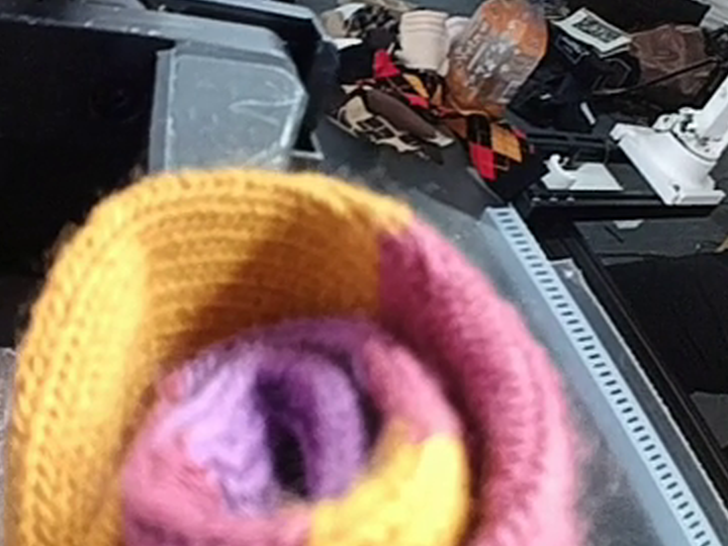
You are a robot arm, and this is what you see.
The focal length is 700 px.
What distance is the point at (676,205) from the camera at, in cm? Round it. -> Approximately 91 cm
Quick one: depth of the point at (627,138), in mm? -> Approximately 959 mm
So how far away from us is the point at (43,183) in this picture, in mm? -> Approximately 104 mm
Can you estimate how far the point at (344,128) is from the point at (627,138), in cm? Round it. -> Approximately 46 cm
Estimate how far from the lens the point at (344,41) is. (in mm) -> Approximately 800 mm
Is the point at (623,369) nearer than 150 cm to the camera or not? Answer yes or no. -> Yes
